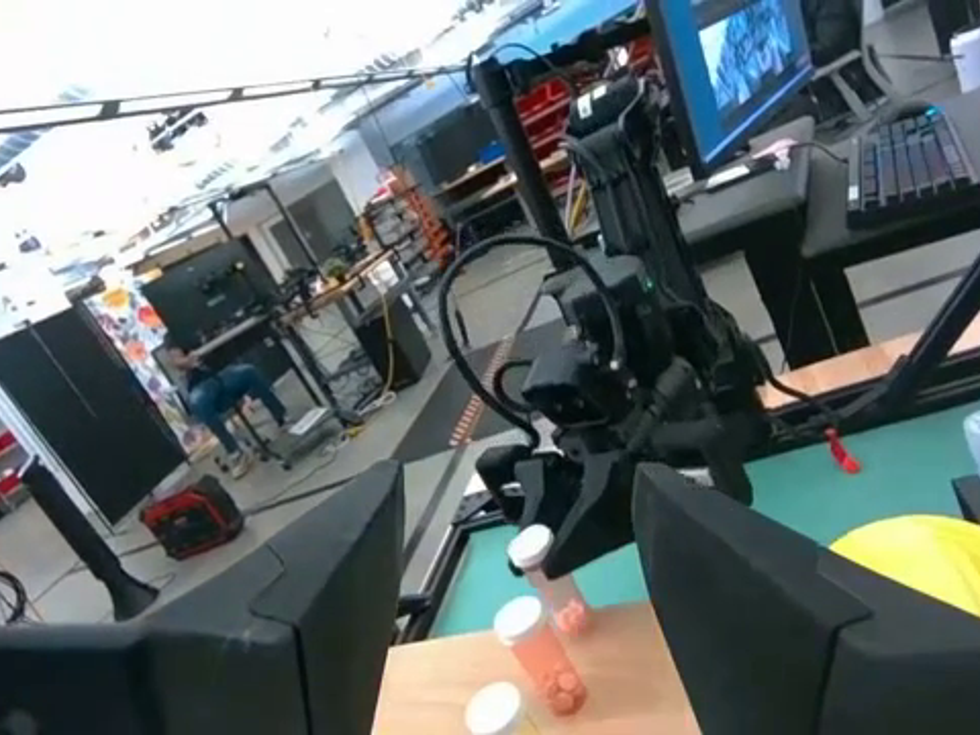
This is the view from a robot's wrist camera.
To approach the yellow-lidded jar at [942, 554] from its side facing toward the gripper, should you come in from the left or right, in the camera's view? left
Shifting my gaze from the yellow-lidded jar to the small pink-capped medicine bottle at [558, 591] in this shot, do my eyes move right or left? left
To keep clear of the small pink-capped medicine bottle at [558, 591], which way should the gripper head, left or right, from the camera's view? left
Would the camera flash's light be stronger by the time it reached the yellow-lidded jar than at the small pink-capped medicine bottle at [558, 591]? yes
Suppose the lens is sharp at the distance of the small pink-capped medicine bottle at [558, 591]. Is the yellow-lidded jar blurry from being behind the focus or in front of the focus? in front of the focus
